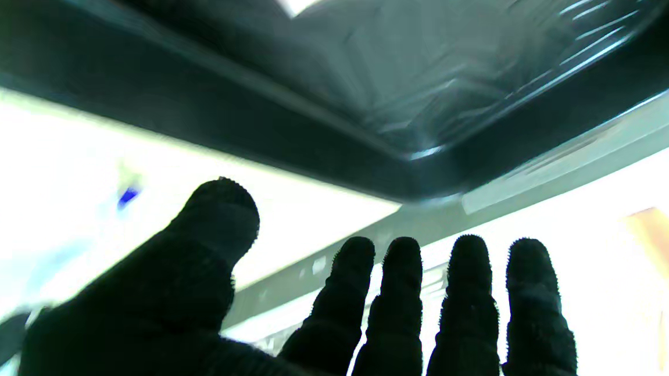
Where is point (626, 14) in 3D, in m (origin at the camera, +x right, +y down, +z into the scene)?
(0.214, -0.128, 0.216)

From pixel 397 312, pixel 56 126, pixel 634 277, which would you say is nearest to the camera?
pixel 397 312

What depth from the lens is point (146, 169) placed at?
263 millimetres

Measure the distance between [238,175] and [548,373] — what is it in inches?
10.76

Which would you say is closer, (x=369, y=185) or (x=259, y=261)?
(x=369, y=185)

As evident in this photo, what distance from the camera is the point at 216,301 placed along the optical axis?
2.47 inches

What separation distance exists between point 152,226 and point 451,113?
1.051 feet

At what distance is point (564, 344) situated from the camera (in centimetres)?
9.5

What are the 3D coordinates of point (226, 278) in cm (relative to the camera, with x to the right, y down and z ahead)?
(-2.2, 1.9, 6.7)

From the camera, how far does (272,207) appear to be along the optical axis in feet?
1.243

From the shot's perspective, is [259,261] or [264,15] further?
[259,261]

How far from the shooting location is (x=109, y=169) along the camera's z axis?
0.829 feet

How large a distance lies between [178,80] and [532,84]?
0.898ft

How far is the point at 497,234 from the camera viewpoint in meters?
0.410

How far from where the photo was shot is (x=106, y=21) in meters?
0.149

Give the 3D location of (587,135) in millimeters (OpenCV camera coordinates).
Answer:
(214, -45, 254)

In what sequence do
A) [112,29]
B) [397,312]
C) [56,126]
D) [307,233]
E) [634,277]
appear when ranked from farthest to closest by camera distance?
[307,233] > [634,277] > [56,126] > [112,29] > [397,312]

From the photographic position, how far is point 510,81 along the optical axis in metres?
0.259

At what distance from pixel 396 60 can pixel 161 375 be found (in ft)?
0.710

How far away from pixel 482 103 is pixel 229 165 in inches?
9.18

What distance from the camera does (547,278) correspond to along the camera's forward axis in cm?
10.7

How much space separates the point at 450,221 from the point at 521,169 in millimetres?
176

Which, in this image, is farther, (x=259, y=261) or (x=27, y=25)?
(x=259, y=261)
